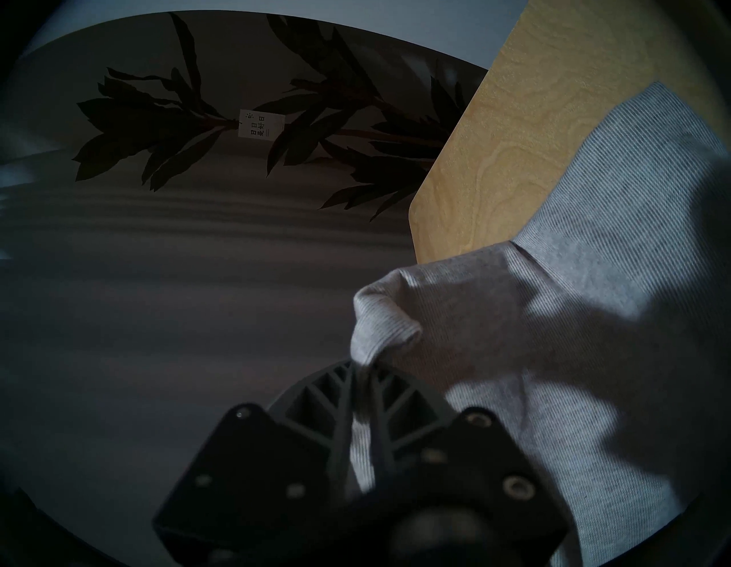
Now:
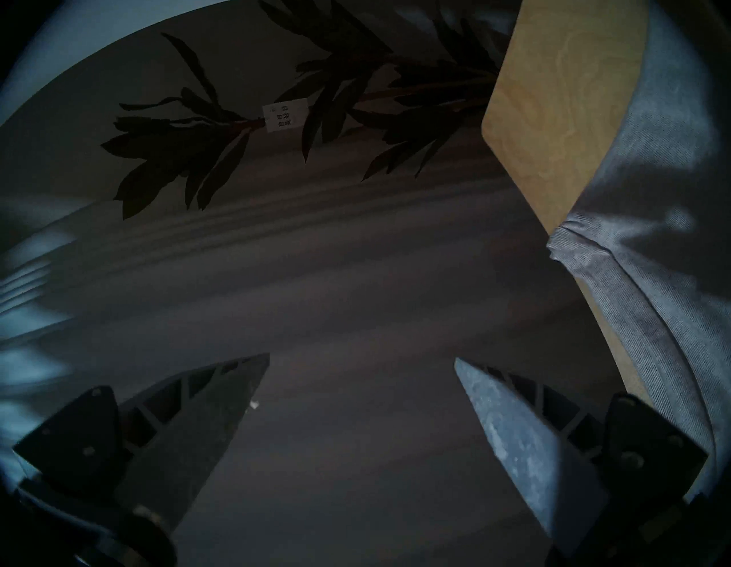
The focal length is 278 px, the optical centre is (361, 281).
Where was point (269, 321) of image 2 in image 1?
[184, 323]
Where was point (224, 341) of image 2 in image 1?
[135, 329]
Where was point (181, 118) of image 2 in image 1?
[160, 97]
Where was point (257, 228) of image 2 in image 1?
[203, 224]
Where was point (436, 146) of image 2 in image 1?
[397, 197]
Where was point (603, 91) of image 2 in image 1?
[508, 216]
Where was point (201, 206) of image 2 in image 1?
[153, 187]
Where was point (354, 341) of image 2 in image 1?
[262, 365]
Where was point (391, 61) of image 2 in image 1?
[377, 105]
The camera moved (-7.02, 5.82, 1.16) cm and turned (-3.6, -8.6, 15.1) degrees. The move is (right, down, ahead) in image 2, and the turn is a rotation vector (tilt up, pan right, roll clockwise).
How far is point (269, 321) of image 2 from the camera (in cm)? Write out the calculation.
Match in image 1: (184, 323)
Lens distortion: too large to triangulate
Depth ≈ 75.2 cm
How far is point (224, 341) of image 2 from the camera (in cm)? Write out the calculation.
Match in image 1: (135, 329)
Lens distortion: too large to triangulate
Depth ≈ 73.1 cm
